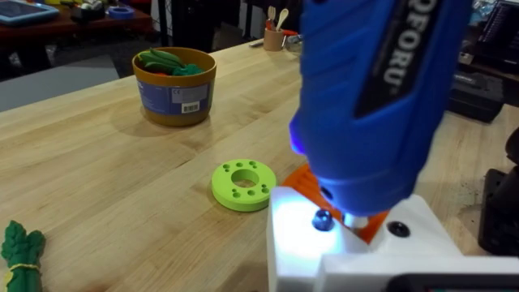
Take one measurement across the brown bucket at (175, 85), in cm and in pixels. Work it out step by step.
True size ~ 11.5 cm
Opposite edges: (138, 86), (213, 86)
Apparent size = 213 - 138 = 75 px
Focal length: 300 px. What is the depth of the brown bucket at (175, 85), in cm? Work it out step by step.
Distance from the camera = focal length * true size / apparent size = 300 * 11.5 / 75 = 46.0 cm
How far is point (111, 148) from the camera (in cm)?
42.9
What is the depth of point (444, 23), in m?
0.062
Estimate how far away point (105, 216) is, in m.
0.338
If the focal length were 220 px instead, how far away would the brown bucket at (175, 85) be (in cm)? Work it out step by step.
Distance from the camera = focal length * true size / apparent size = 220 * 11.5 / 75 = 33.7 cm
